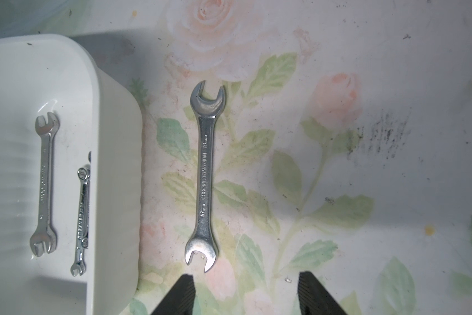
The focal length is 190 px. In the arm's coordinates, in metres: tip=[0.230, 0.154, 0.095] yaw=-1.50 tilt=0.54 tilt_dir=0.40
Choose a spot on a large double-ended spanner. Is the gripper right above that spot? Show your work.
Large double-ended spanner: pixel (205, 173)
Where the gripper would land: (257, 232)
Offset right in the picture ~ -0.051 m
Offset up in the picture ~ 0.053 m
Picture right, in the arm's axes = (cos(yaw), sin(yaw)) = (cos(-1.50), sin(-1.50)) = (0.071, -0.997)
Picture up, in the arm's axes = (-sin(yaw), cos(yaw)) = (0.997, 0.071)
Move = offset right * picture right + offset up * picture up = -0.051 * (0.071, -0.997) + 0.053 * (0.997, 0.071) = (0.049, 0.055) m
New position = tip + move = (0.230, 0.154) + (0.049, 0.055) = (0.279, 0.209) m
Length of the move = sqrt(0.049**2 + 0.055**2) = 0.074 m
Lined up (within 0.02 m)? 0.074 >= 0.02, so no
